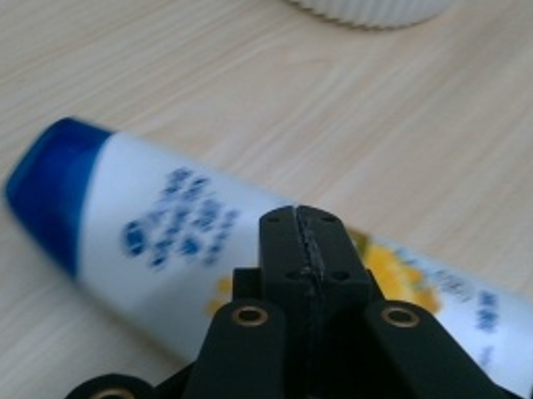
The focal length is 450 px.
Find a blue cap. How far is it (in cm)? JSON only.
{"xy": [46, 188], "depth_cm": 13.6}
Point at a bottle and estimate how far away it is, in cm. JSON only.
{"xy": [136, 219], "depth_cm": 13.1}
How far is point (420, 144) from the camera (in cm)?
20.4
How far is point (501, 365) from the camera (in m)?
0.116
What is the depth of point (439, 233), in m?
0.183
